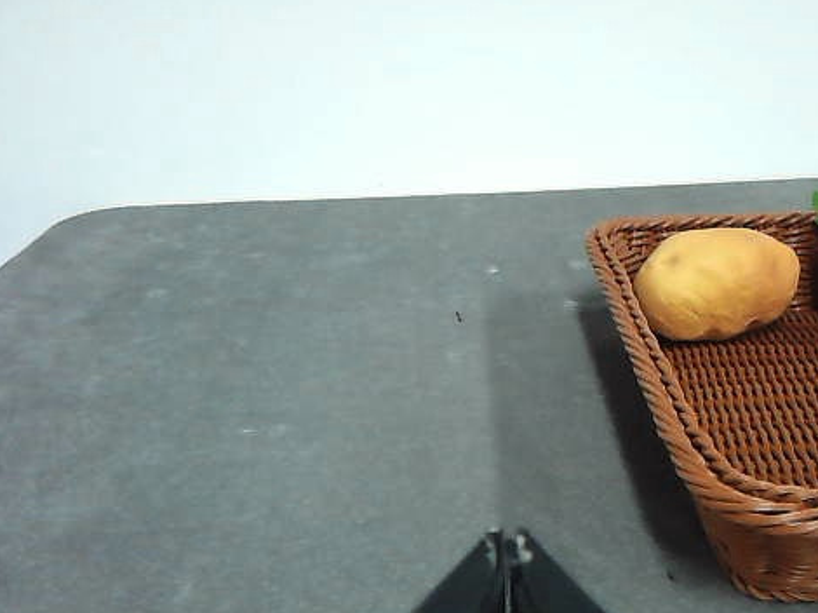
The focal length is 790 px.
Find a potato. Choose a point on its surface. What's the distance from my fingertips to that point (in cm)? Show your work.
Where the fingertips would meet: at (506, 556), depth ≈ 13.3 cm
Potato: at (716, 282), depth ≈ 42.5 cm
Ahead = object depth − fingertip depth = 42.5 − 13.3 = 29.2 cm
Right of the fingertips ≈ 11.2 cm
Down from the fingertips ≈ -8.8 cm
Straight-line distance = √(ahead² + right² + down²) = √(29.2² + 11.2² + (-8.8)²) = 32.5 cm
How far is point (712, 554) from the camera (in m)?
0.318
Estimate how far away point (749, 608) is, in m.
0.294
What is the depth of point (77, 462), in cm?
37.6
